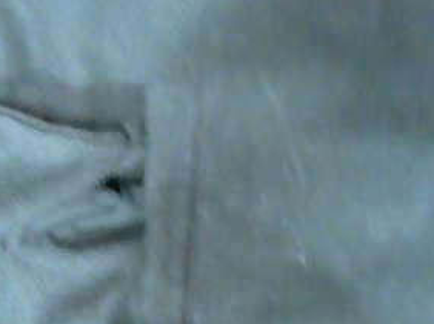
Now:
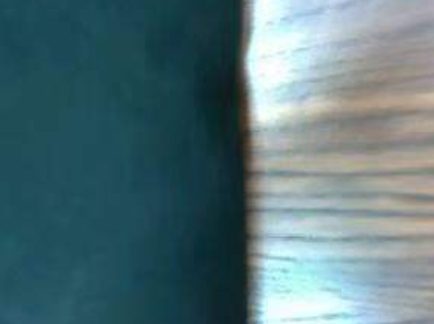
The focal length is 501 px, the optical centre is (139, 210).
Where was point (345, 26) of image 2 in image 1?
out of view
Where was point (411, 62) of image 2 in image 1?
out of view
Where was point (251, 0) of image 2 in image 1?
out of view
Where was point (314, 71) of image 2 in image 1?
out of view
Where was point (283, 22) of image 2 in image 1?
out of view
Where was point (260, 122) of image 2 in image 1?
out of view
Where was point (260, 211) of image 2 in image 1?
out of view
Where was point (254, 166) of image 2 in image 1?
out of view
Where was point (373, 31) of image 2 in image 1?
out of view
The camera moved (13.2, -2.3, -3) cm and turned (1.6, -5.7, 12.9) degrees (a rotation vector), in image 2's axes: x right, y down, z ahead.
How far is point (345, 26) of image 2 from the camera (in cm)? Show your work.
In image 1: out of view, so can't triangulate
Depth ≈ 13.8 cm
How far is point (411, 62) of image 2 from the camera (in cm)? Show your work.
In image 1: out of view, so can't triangulate
Depth ≈ 13.6 cm
